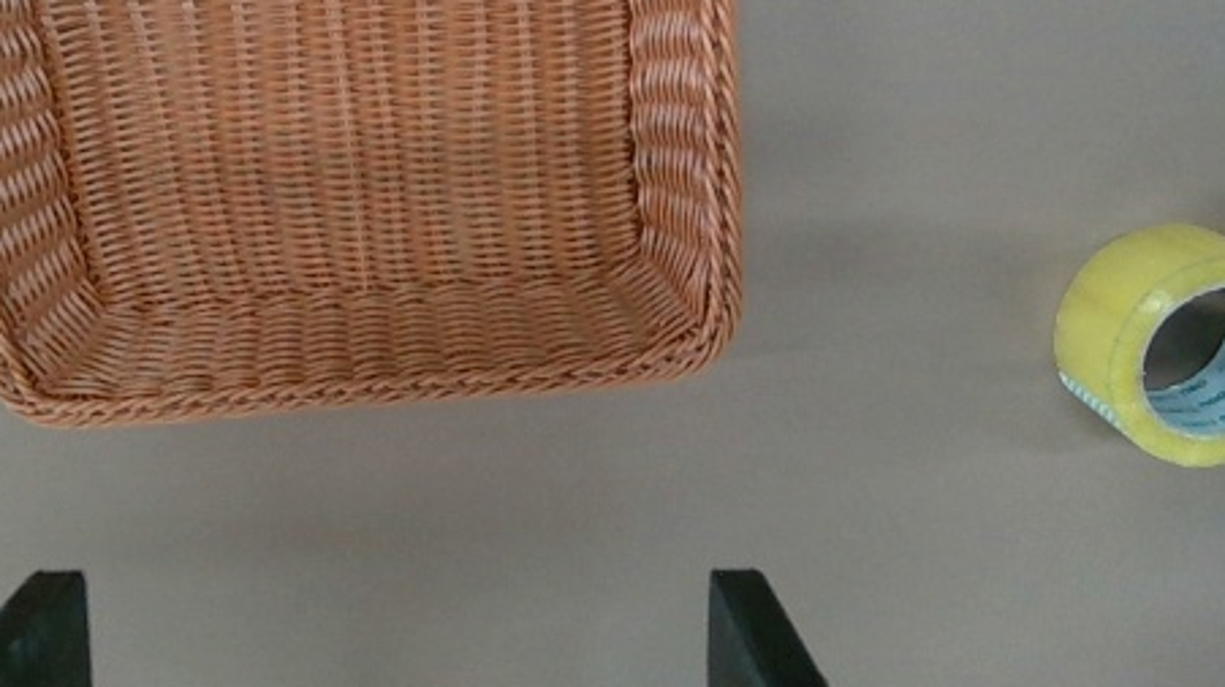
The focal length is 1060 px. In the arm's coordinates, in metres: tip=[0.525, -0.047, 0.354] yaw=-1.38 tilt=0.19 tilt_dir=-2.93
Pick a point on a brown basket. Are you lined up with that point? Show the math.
Brown basket: pixel (311, 123)
Where the gripper would land: (442, 122)
Offset right in the image ~ -0.063 m
Offset up in the image ~ 0.001 m
Image right, in the arm's axes = (cos(yaw), sin(yaw)) = (cos(-1.38), sin(-1.38)) = (0.190, -0.982)
Image up, in the arm's axes = (-sin(yaw), cos(yaw)) = (0.982, 0.190)
Move = offset right * image right + offset up * image up = -0.063 * (0.190, -0.982) + 0.001 * (0.982, 0.190) = (-0.011, 0.062) m
Target = tip + move = (0.525, -0.047) + (-0.011, 0.062) = (0.514, 0.015) m
Length of the move = sqrt((-0.011)**2 + 0.062**2) = 0.063 m
Lined up (within 0.02 m)? 0.063 >= 0.02, so no
